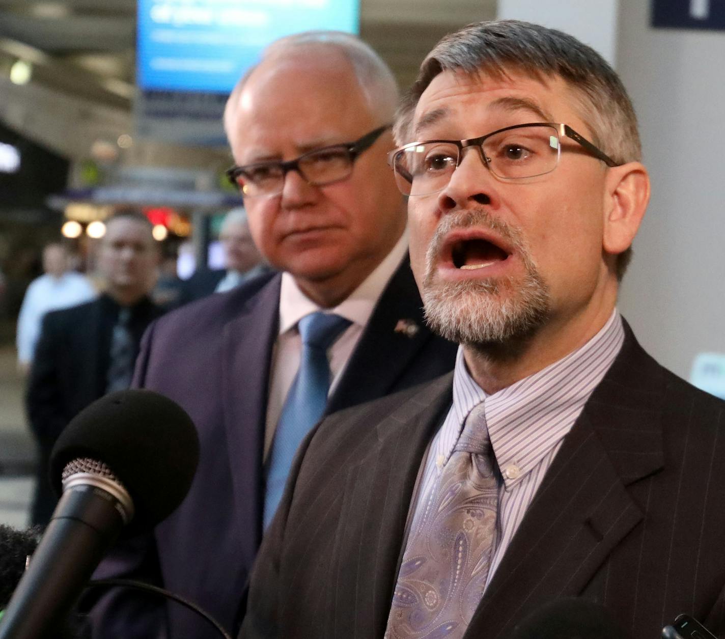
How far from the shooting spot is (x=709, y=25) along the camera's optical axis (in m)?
2.73

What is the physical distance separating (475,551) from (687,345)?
1667 mm

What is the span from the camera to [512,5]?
8.87ft

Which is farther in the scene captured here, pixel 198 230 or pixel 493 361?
pixel 198 230

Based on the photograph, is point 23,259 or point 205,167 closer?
point 205,167

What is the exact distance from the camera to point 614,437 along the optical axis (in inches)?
55.4

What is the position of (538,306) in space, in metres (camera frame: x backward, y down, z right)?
(-1.42, -0.02, 0.26)

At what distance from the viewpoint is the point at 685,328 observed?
9.20ft

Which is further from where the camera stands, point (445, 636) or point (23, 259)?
point (23, 259)

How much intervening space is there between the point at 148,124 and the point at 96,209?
17.9 metres

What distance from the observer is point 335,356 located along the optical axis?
2.09 metres

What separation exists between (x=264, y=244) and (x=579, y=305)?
0.84 meters

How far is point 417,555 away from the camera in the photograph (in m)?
1.40

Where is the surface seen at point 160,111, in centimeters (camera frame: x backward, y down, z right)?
(-542, -117, -113)

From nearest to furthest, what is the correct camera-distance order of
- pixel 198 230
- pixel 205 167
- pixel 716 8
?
pixel 716 8 < pixel 198 230 < pixel 205 167

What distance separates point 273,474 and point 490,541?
0.71 metres

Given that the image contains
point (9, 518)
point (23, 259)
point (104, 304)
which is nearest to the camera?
point (104, 304)

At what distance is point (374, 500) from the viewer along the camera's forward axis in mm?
1541

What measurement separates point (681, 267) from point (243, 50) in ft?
10.5

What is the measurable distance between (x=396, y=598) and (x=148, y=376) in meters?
1.06

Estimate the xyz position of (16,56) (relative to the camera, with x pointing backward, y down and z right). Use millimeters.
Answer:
(-13617, -3710, -4883)

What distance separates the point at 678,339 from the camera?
282cm

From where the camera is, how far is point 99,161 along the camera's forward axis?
1727cm
